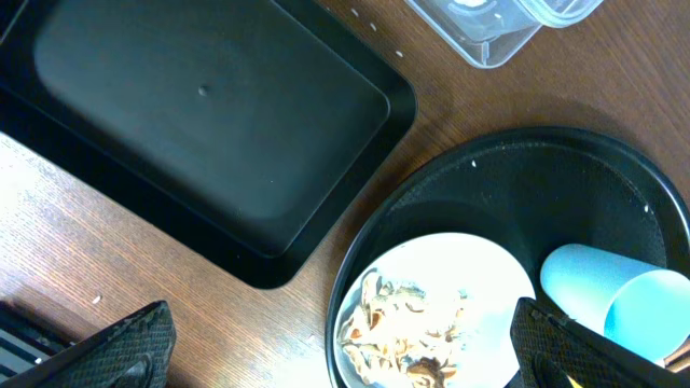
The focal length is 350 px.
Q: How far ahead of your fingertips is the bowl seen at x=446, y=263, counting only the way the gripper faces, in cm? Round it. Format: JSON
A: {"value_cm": 18}
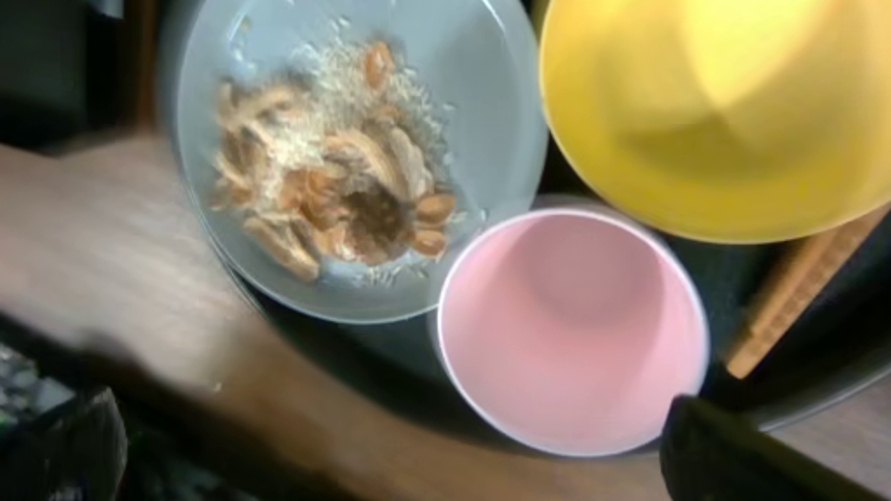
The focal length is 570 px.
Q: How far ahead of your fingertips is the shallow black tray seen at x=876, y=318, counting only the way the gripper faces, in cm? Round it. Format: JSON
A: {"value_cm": 10}
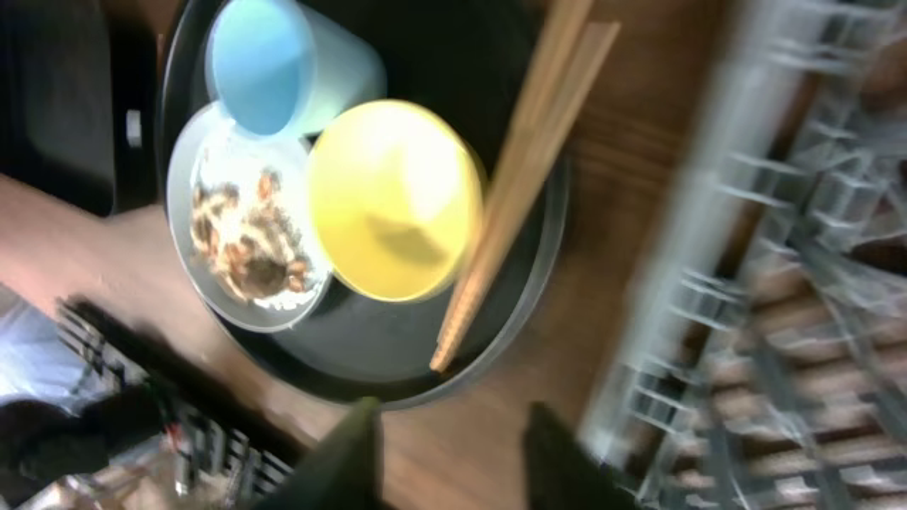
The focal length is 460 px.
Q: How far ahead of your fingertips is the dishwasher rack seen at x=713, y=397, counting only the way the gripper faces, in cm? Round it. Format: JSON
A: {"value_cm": 13}
